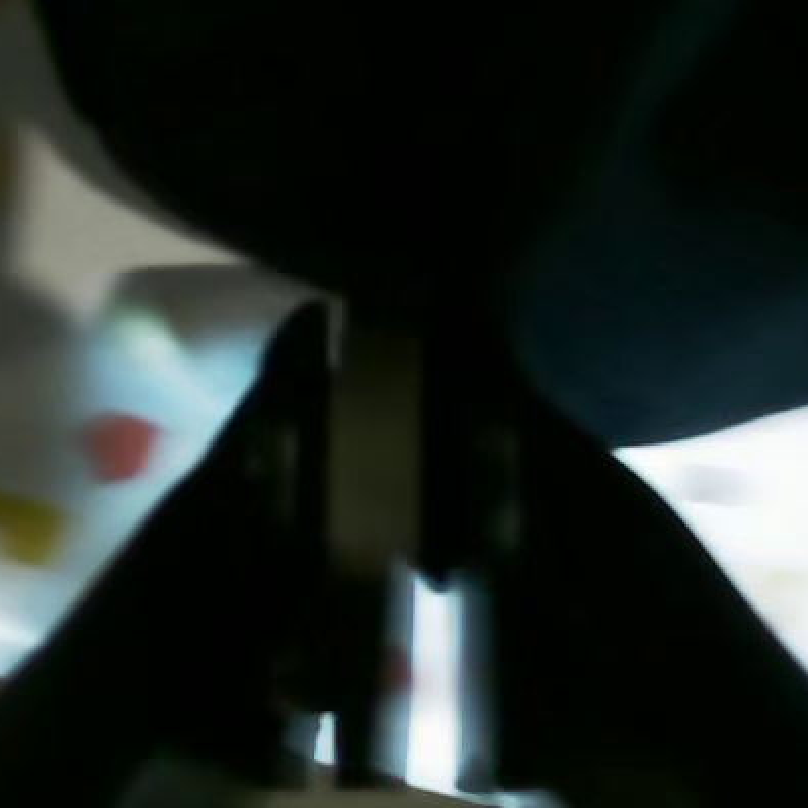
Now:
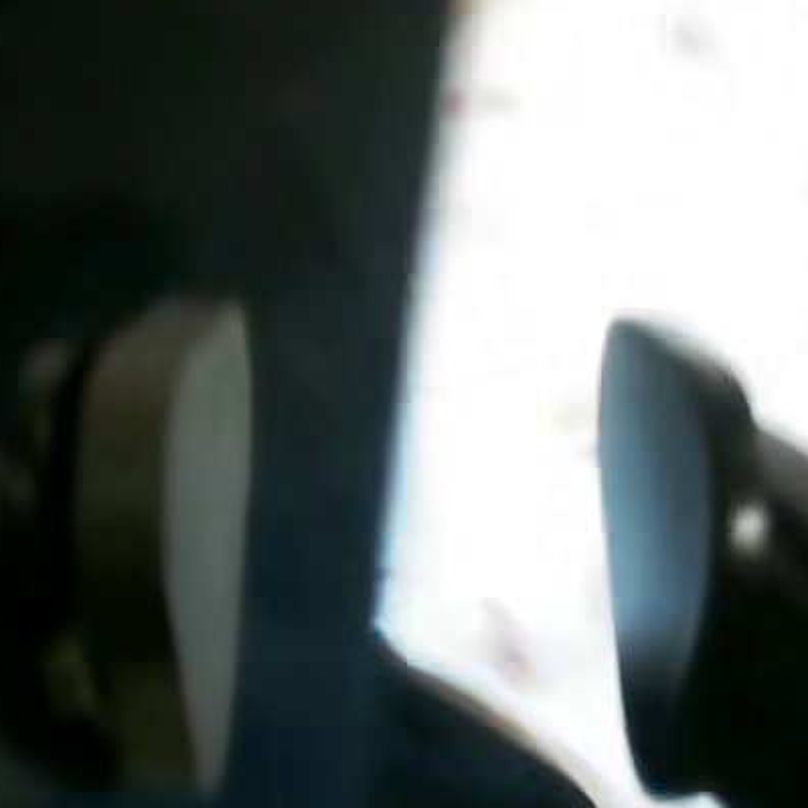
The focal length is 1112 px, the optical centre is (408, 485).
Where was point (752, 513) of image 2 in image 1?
moved
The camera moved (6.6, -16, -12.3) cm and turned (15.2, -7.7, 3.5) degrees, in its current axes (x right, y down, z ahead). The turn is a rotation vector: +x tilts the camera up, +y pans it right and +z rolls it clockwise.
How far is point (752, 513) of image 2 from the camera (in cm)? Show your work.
Same point in image 1: it moved, so can't triangulate
Depth: about 8.4 cm
